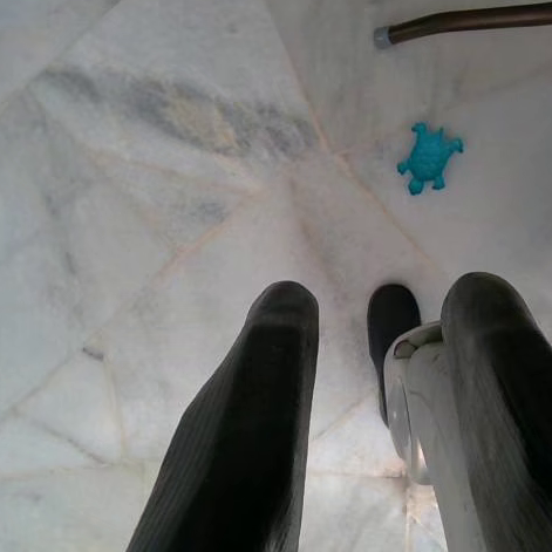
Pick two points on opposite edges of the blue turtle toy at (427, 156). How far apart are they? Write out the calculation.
Real span ≈ 9.1 cm
Edge pixels: (409, 192), (443, 129)
Apparent span = √((443 − 409)² + (192 − 129)²) = 72 px
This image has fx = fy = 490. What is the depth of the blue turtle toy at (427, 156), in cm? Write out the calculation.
Depth = focal length × real span / apparent span = 490 × 9.1 / 72 = 61.9 cm
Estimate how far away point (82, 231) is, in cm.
65.2
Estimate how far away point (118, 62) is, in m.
0.647
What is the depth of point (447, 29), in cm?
57.5
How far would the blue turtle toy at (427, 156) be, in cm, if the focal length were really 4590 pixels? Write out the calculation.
Depth = focal length × real span / apparent span = 4590 × 9.1 / 72 = 580.1 cm
